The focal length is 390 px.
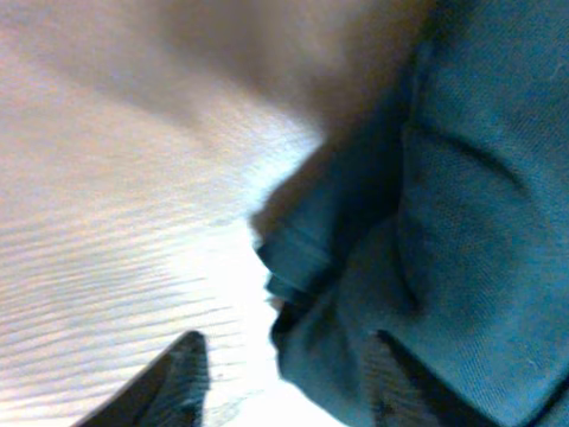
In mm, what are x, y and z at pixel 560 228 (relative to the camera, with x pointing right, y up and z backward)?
(90, -5, -124)

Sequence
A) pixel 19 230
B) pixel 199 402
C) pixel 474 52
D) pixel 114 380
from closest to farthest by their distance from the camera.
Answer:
1. pixel 199 402
2. pixel 474 52
3. pixel 19 230
4. pixel 114 380

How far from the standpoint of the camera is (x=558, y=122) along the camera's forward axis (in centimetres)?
11.8

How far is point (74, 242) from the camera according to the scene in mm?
168

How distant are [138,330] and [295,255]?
3.45 inches

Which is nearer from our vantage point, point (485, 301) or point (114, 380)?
point (485, 301)

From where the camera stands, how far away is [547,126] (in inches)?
4.66

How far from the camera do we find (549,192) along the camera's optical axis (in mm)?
121

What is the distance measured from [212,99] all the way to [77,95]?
2.03 inches

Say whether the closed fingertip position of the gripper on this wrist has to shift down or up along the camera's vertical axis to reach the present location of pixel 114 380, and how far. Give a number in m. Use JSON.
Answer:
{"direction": "down", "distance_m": 0.051}

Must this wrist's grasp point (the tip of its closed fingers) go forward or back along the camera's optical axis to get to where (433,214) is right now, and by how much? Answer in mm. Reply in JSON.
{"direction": "forward", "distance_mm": 27}

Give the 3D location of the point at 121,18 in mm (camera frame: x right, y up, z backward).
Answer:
(-58, 69, -136)

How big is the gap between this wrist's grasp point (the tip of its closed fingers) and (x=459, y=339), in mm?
62

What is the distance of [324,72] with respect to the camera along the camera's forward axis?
5.60 inches

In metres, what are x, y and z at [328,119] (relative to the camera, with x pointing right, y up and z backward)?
(0.017, 0.036, -0.148)

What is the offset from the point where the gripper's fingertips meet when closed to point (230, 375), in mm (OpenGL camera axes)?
(-27, -48, -99)

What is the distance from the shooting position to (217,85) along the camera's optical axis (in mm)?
144

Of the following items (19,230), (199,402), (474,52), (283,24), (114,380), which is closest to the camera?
(199,402)

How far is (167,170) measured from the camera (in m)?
0.156

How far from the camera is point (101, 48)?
140 millimetres

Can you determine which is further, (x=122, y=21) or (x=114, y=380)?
(x=114, y=380)

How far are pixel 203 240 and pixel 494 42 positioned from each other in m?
0.128

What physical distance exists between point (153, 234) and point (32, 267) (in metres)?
0.059

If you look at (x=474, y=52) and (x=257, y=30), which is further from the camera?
(x=257, y=30)

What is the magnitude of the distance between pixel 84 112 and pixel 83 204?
0.039 meters

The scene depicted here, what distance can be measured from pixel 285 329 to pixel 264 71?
10.9 cm

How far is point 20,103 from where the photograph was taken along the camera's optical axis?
147 millimetres
